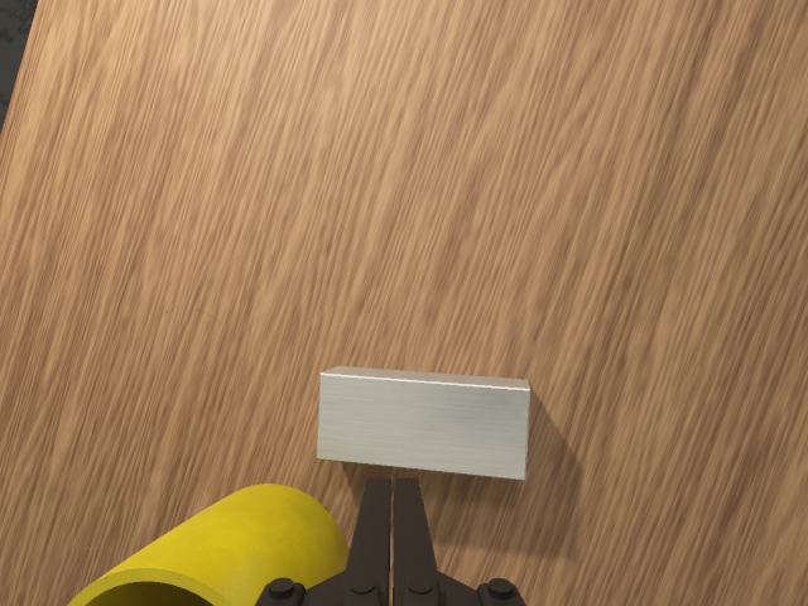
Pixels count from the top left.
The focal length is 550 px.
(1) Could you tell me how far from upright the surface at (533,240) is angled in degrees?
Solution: 90
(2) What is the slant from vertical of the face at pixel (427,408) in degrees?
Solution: 90
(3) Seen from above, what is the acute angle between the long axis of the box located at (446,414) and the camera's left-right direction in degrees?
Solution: 3
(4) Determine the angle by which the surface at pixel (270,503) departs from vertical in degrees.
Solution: 3
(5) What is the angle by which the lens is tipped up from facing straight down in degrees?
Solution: 10
